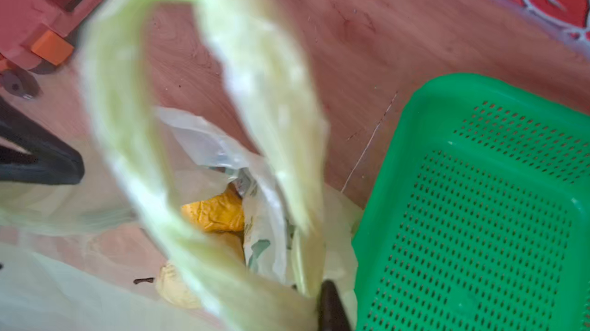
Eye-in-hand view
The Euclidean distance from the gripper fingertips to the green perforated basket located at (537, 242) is 35.4 centimetres.
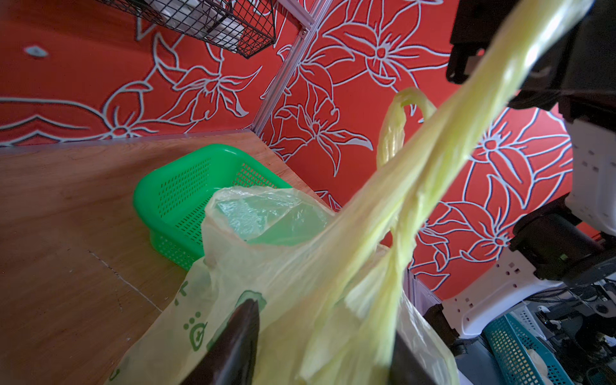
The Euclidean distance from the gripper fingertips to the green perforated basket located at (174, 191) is 35.6 centimetres.
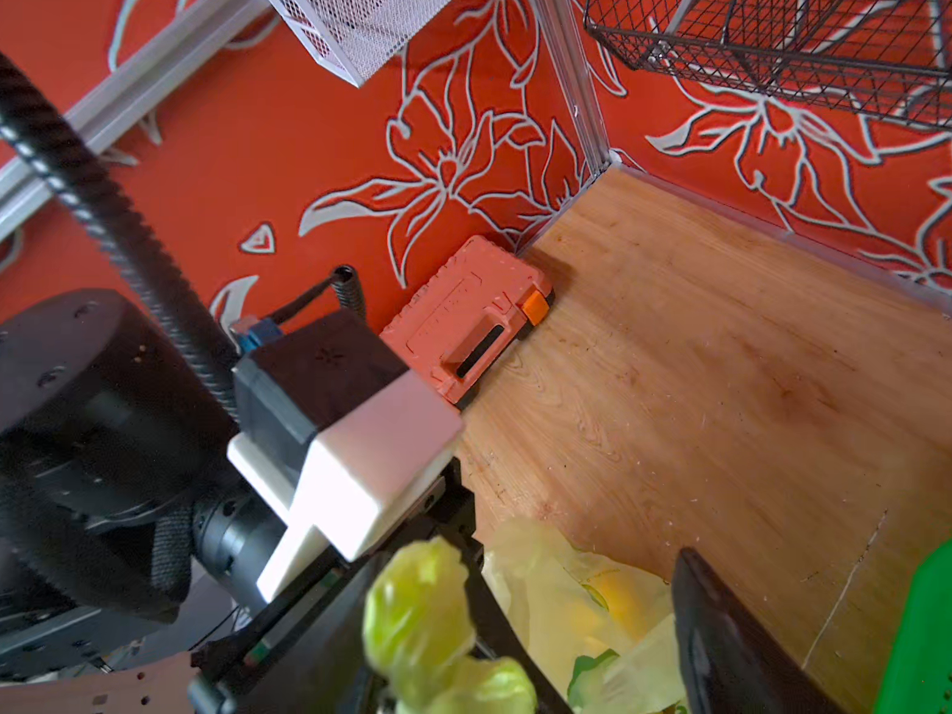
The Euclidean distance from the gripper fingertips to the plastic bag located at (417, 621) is 3.4 centimetres.
